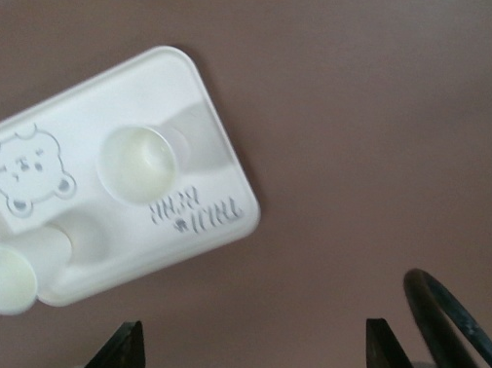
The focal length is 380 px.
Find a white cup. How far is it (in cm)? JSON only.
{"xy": [7, 273], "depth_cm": 37.3}
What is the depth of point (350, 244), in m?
0.44
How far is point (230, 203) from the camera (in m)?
0.43
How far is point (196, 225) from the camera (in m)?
0.44
